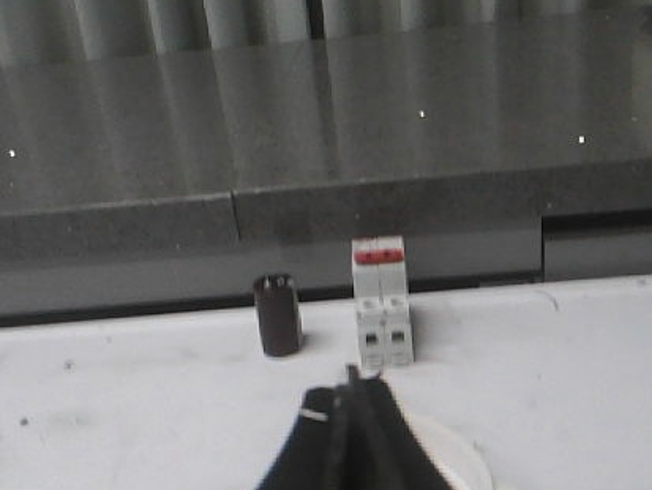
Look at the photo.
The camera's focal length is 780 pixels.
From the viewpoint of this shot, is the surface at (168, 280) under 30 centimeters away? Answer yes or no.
No.
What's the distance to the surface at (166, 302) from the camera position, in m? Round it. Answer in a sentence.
The range from the camera to the surface at (166, 302) is 0.63 meters.
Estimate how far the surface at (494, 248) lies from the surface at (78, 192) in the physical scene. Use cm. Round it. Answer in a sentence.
The straight-line distance between the surface at (78, 192) and the surface at (494, 248) is 33 centimeters.
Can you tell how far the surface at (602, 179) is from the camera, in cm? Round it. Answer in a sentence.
The range from the camera to the surface at (602, 179) is 55 centimeters.
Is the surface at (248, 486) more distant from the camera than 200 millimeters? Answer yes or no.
Yes.
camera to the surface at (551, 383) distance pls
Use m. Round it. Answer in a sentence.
The surface at (551, 383) has a depth from the camera of 0.48 meters.
